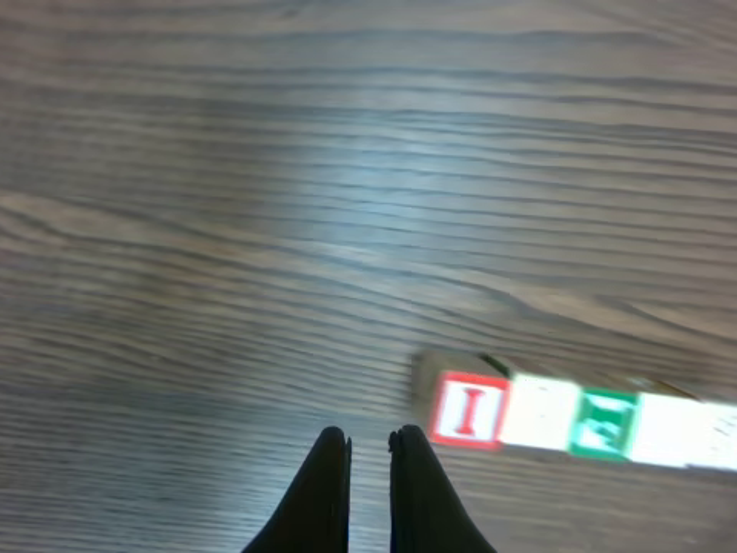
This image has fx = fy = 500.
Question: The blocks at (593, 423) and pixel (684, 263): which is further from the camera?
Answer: Pixel (684, 263) is farther.

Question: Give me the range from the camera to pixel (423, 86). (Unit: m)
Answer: It's roughly 0.208 metres from the lens.

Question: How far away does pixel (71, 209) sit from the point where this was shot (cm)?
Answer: Its depth is about 19.0 centimetres.

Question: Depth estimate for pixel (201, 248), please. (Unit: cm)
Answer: Somewhere near 20.1 centimetres.

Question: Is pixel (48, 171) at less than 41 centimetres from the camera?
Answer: yep

